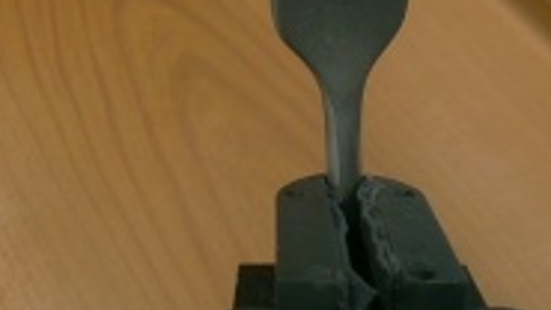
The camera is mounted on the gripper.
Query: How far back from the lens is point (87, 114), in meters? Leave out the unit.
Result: 0.235
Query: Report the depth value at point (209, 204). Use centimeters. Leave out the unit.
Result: 21.3
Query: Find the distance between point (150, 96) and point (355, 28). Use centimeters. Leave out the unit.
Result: 13.9
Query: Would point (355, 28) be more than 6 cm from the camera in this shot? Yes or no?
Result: yes
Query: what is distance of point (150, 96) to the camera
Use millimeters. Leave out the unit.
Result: 236
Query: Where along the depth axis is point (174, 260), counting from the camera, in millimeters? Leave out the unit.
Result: 205
